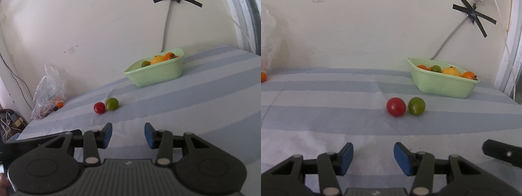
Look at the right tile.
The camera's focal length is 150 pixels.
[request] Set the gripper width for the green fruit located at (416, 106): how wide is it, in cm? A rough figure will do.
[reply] Approximately 3cm.
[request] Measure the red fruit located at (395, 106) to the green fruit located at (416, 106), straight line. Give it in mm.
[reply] Approximately 35mm.
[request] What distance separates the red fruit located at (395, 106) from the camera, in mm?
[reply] Approximately 225mm.
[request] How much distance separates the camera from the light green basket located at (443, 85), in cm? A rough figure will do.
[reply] Approximately 30cm.
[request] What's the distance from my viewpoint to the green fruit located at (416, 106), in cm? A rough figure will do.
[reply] Approximately 23cm.
